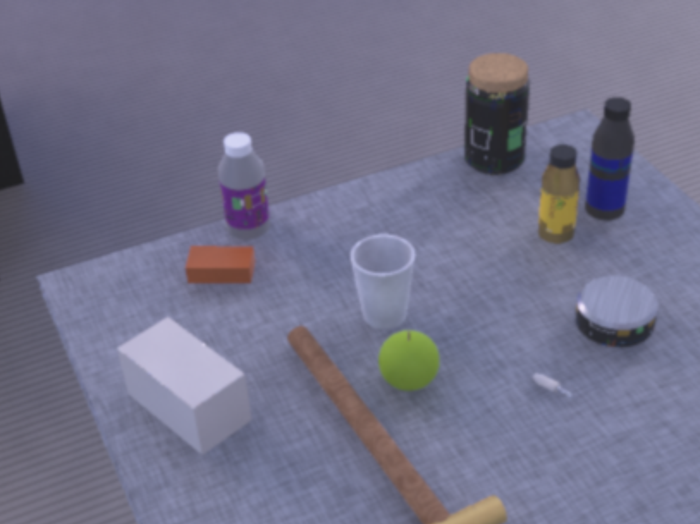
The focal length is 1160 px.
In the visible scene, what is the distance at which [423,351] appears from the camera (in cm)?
114.9

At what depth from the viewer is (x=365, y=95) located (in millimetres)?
2781

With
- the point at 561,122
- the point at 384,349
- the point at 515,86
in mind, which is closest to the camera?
the point at 384,349

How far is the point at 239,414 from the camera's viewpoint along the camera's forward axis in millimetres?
1140

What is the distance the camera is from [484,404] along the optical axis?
116.1 centimetres

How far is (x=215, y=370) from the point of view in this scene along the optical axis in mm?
1122

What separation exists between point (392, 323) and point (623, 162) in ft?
1.091

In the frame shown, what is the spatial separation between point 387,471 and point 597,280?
0.335 metres

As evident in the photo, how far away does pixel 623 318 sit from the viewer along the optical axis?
47.15 inches

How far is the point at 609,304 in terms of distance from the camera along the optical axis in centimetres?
121.5

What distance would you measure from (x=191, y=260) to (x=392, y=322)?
0.809 feet

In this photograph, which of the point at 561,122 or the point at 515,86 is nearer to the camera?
the point at 515,86

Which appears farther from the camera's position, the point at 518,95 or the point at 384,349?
the point at 518,95

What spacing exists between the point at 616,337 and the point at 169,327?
45.9 centimetres

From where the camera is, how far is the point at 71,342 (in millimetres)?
1260

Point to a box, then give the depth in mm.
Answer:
(184,385), 1108 mm

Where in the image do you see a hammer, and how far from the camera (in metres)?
(398, 468), 1.070 metres

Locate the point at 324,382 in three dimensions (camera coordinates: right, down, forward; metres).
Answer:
(-0.026, 0.121, 1.168)

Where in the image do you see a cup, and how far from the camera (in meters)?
(384, 289), 1.208 meters

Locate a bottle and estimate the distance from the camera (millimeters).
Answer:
(611, 162), 1329 millimeters

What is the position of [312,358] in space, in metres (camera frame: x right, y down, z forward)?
(-0.039, 0.099, 1.190)
